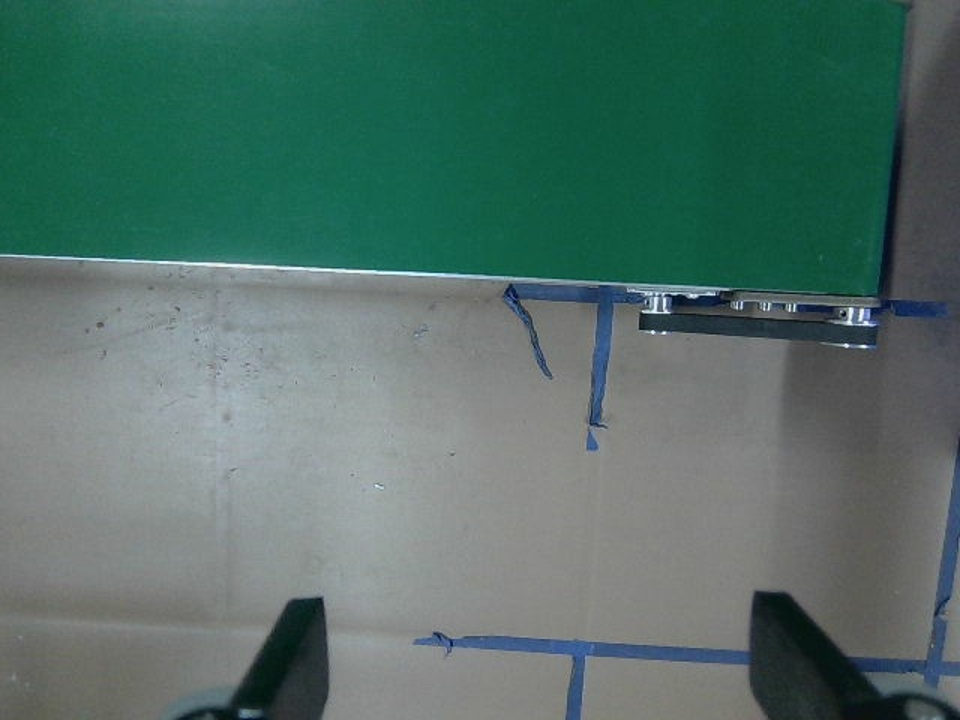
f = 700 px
1. how far left right up down to get on the glossy green conveyor belt
Measure in centimeters. No need to be exact.
right by 10, up by 15
2. Tell me whether the jaws would still fall short of the glossy green conveyor belt once pushed 50 cm along their axis. Return a boolean.
False
